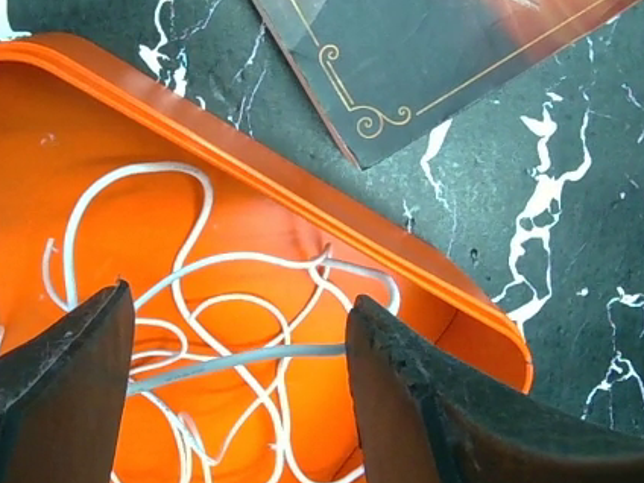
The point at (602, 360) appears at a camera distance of 279 millimetres.
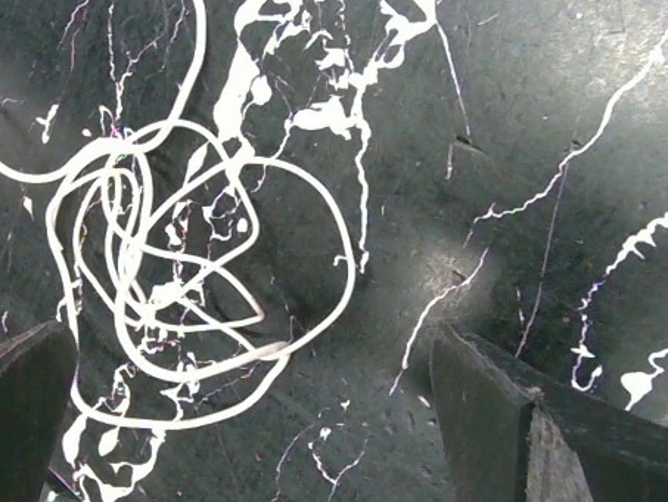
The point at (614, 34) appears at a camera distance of 163 millimetres.
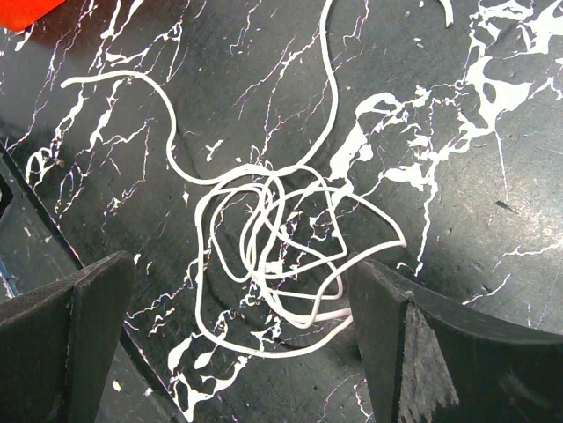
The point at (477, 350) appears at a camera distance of 66 millimetres.
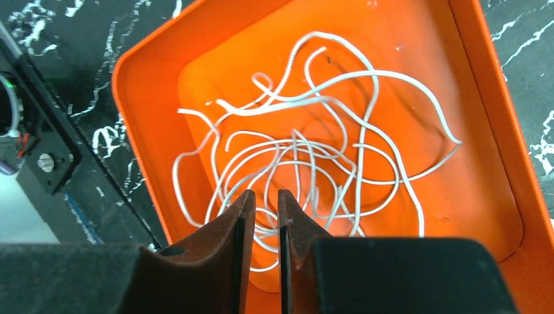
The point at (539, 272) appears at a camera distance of 129 millimetres.
